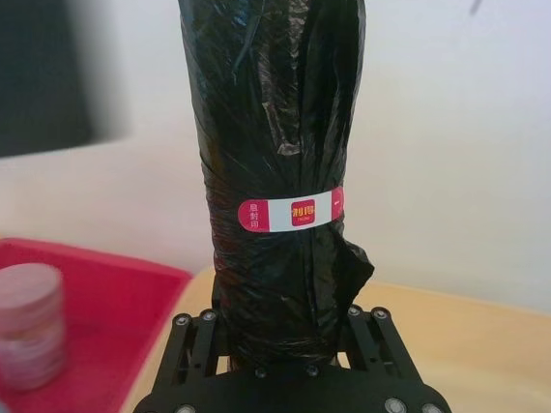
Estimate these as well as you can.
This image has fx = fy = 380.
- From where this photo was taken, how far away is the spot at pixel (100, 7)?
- Roughly 334 mm from the viewpoint.
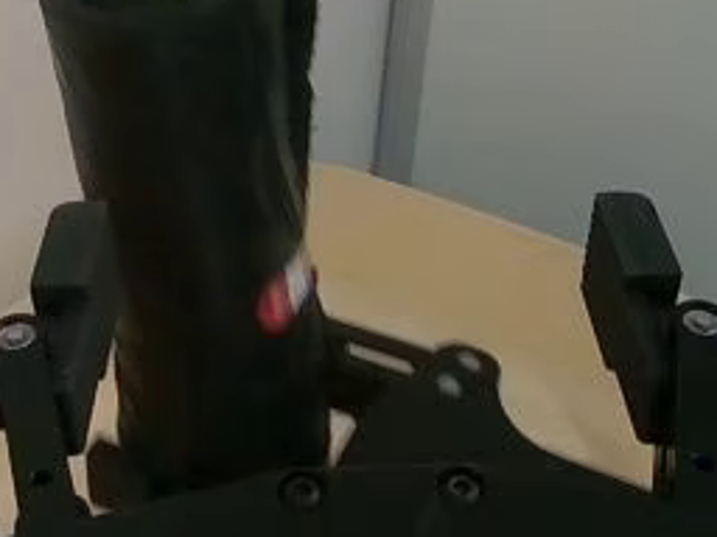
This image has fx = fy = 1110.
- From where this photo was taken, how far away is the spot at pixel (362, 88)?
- Roughly 845 mm from the viewpoint.
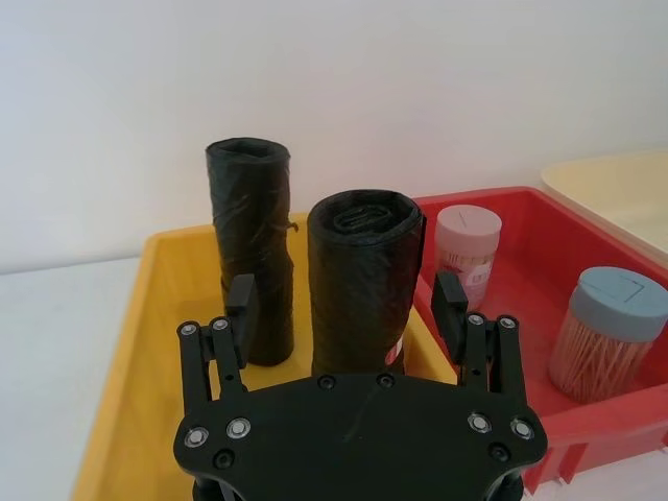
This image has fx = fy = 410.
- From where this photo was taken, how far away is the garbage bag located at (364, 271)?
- Roughly 164 mm from the viewpoint.
